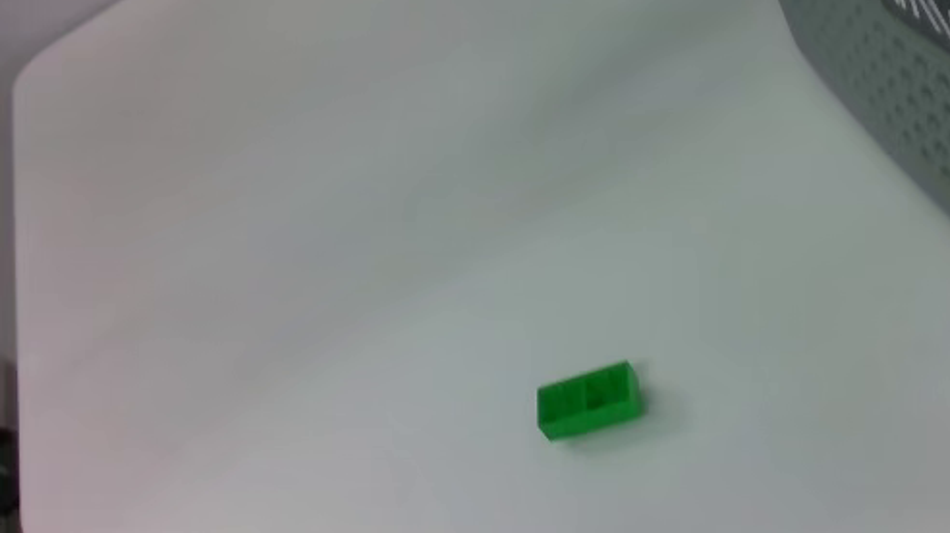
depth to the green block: 369 mm
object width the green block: 18 mm
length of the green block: 35 mm
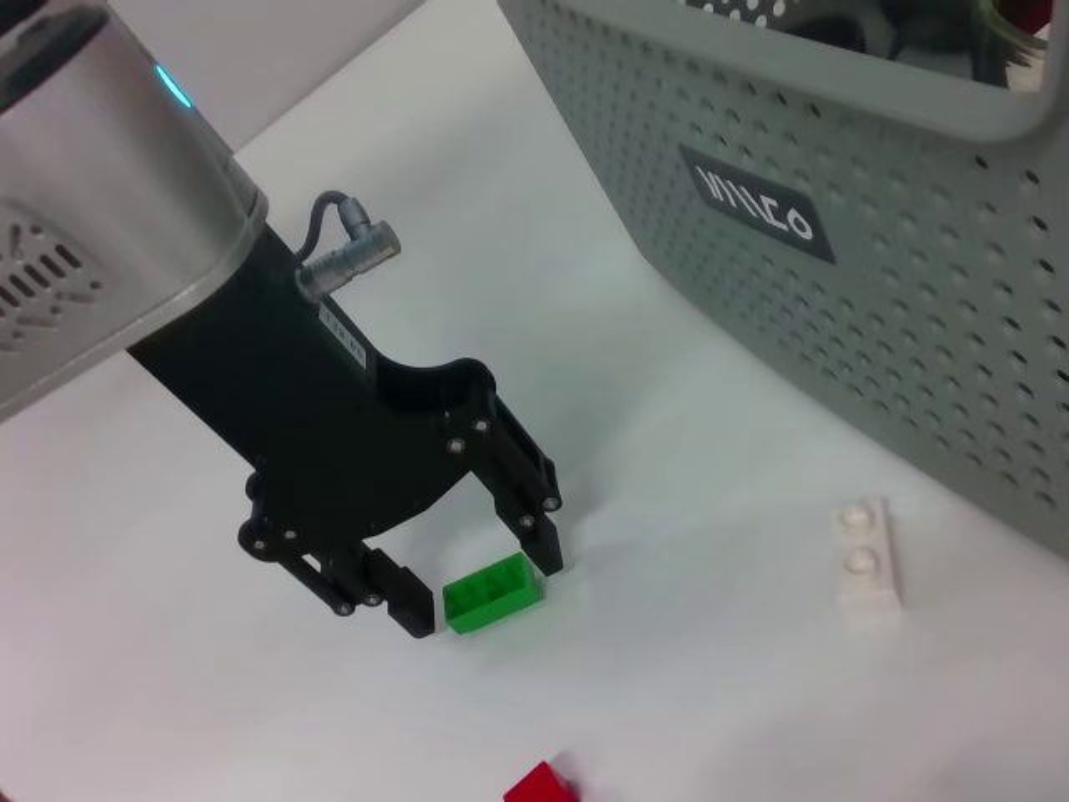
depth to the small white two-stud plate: 289 mm
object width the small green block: 18 mm
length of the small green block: 36 mm
